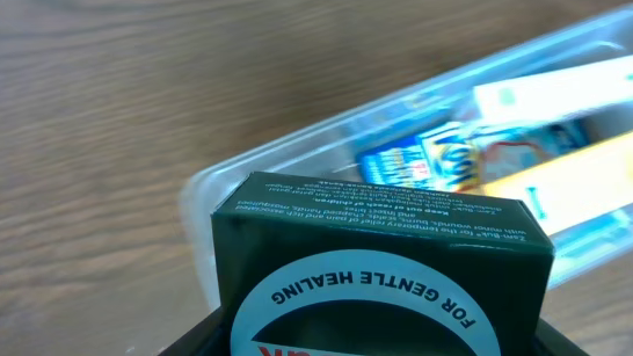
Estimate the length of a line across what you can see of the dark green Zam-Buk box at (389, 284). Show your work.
True span: about 6.1 cm
Edges: (219, 284), (545, 284)
Span in pixels = 545 - 219 = 326 px
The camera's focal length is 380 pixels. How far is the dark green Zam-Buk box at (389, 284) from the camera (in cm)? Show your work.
Distance = focal length * true span / span in pixels = 380 * 6.1 / 326 = 7.1 cm
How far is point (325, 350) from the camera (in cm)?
7.4
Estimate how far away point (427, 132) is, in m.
0.29
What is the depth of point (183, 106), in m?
0.31
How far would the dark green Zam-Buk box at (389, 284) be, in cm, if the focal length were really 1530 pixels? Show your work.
Distance = focal length * true span / span in pixels = 1530 * 6.1 / 326 = 28.6 cm
